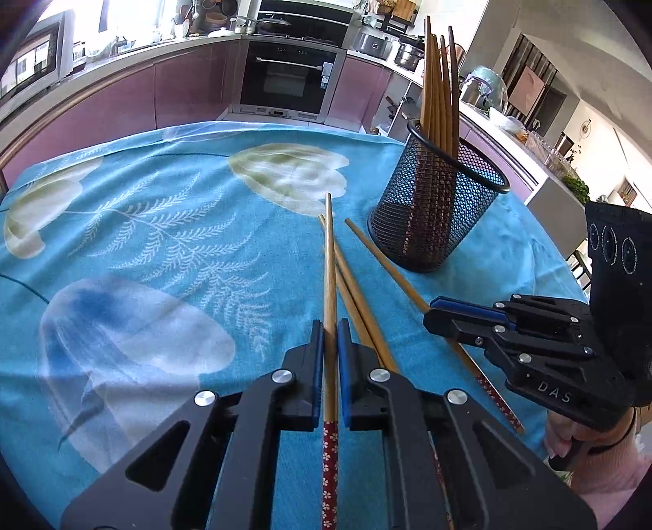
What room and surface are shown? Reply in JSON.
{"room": "kitchen", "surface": "table covered with a blue leaf-patterned cloth"}
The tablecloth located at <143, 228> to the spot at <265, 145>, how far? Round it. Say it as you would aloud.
seventeen centimetres
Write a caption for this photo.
A gripper holds a patterned chopstick above a cloth-covered table in a kitchen.
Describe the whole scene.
A black gripper holds a chopstick upright over a table with a blue leaf-patterned cloth, where more chopsticks lie loose. A black mesh cup holding more chopsticks is tipped at an angle in the fisheye view, and a second black gripper is at the right with a hand behind it. In the background is a kitchen with purple cabinets, an oven and pale countertops.
